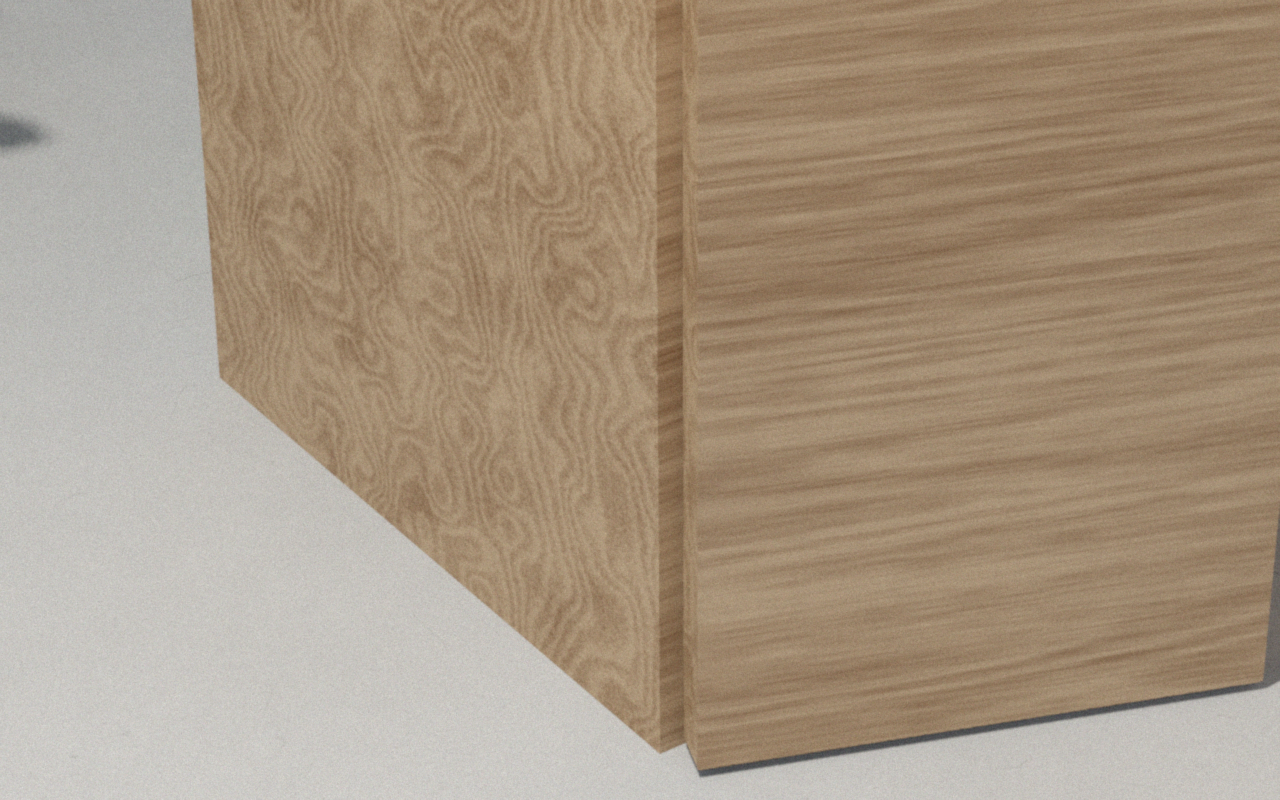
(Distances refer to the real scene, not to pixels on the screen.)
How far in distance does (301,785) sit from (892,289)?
0.195 meters

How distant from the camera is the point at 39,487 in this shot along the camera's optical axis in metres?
1.075

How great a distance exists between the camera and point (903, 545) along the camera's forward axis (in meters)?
0.939

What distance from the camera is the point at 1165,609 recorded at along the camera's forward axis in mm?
969

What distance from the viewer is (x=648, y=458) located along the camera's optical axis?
0.927 meters

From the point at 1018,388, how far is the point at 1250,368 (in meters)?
0.059

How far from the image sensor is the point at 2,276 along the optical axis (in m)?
1.175

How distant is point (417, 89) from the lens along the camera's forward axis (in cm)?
96.7

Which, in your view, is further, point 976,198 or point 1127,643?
point 1127,643

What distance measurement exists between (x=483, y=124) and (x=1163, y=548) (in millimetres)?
197

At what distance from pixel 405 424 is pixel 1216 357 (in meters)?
0.224

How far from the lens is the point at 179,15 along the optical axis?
1.326 m

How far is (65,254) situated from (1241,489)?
402mm

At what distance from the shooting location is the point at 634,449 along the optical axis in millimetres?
932

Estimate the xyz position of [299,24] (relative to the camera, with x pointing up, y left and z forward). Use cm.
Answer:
(9.7, 8.8, 101.1)

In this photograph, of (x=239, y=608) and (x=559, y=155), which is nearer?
(x=559, y=155)

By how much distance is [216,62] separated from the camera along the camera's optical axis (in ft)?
3.477

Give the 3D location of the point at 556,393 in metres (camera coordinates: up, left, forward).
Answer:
(0.002, 0.020, 0.956)

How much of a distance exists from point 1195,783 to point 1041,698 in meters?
0.044

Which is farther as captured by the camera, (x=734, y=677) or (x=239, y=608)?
(x=239, y=608)

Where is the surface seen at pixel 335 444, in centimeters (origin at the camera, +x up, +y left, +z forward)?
(-1.2, 8.4, 107.2)
